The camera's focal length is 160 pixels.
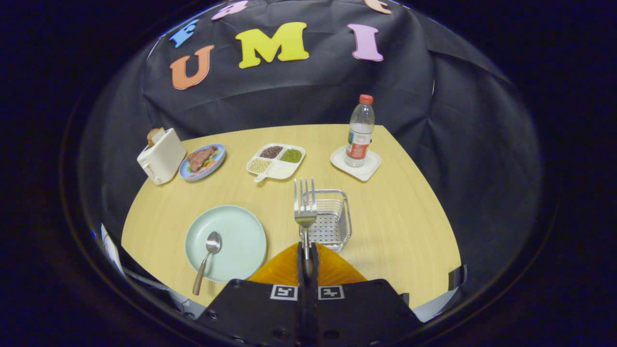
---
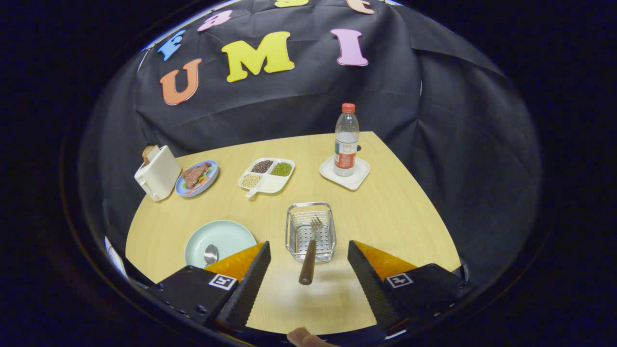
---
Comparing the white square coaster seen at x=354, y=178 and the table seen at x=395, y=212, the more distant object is the white square coaster.
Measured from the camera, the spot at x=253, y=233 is 307 mm away.
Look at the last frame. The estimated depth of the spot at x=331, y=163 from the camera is 483 mm.
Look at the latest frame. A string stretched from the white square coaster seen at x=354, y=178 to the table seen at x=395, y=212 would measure 157 mm.
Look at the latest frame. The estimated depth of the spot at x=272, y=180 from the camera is 434 mm.
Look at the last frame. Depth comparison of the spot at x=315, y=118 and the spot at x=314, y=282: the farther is the spot at x=315, y=118.
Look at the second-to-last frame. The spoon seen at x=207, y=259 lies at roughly 210 mm from the camera.
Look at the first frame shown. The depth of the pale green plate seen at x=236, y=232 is 278 mm.
